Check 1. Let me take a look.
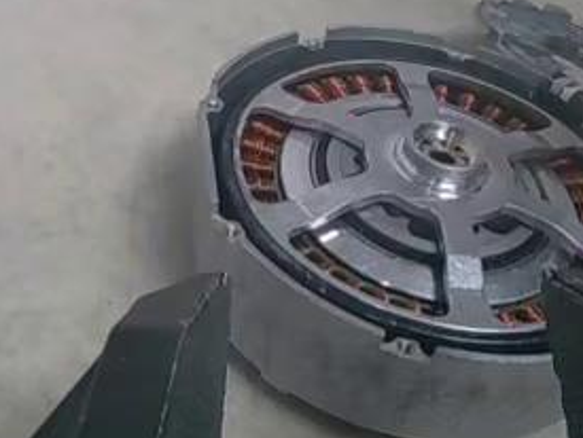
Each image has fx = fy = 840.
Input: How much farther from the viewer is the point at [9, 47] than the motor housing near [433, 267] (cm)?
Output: 6.2
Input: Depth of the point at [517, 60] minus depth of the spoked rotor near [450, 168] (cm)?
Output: 4.6
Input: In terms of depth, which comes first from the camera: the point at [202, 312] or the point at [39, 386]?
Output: point at [202, 312]
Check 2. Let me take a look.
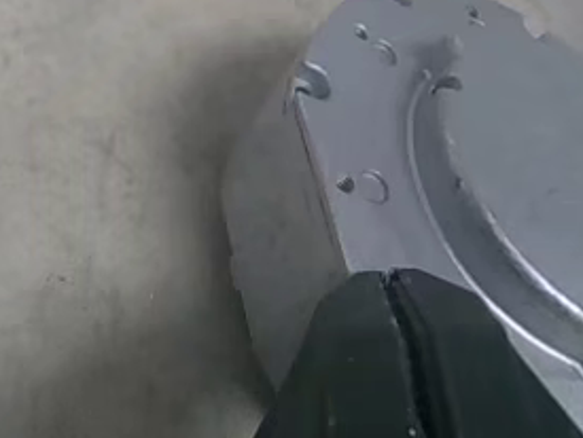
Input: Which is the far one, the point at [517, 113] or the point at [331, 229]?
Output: point at [517, 113]
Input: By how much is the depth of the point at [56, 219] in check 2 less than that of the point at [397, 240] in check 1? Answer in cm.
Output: 3.2
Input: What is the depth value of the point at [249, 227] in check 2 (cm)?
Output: 12.0
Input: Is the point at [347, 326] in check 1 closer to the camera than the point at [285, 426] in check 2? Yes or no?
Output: no
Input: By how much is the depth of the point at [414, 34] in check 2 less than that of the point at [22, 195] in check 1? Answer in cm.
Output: 3.6
